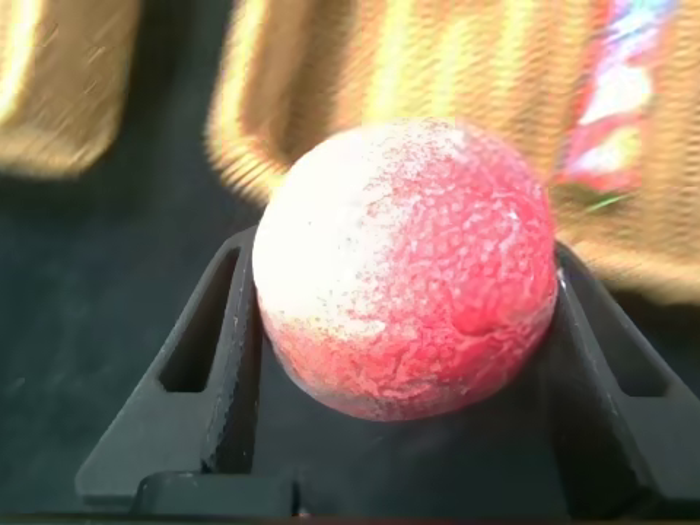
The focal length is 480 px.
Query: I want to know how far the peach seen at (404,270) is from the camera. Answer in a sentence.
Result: Relative to the camera, the peach seen at (404,270) sits at a depth of 8.4 centimeters.
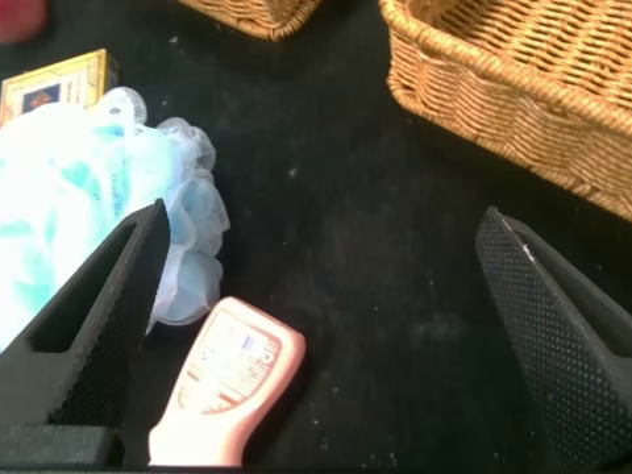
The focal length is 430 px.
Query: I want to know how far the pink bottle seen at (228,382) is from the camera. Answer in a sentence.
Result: Relative to the camera, the pink bottle seen at (228,382) sits at a depth of 21.4 centimeters.
